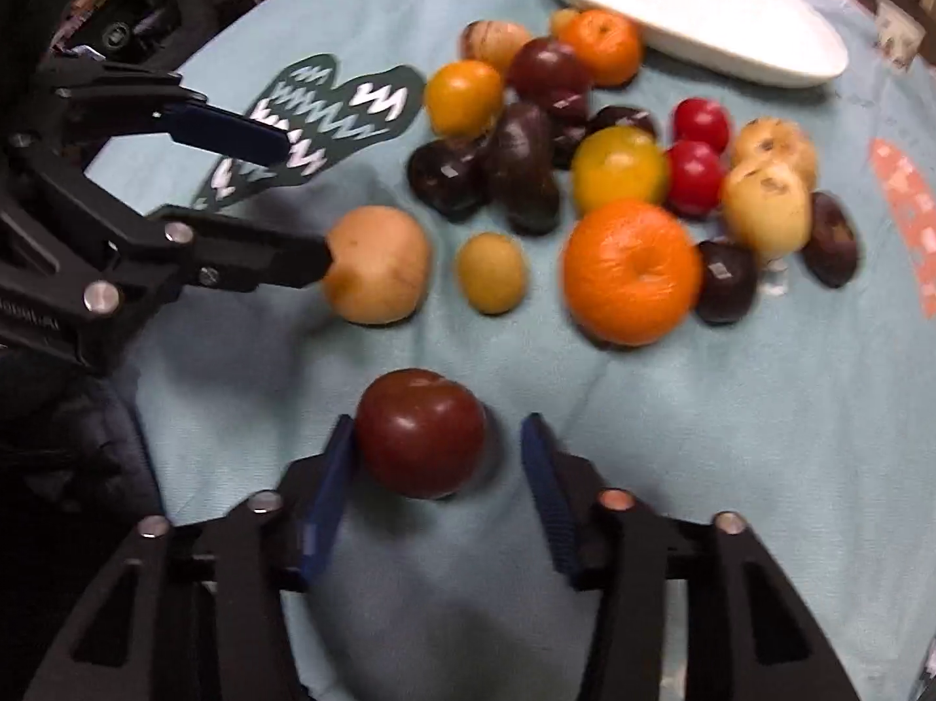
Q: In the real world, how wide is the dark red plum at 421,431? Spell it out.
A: Four centimetres.
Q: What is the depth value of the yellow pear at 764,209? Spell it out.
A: Eleven centimetres.
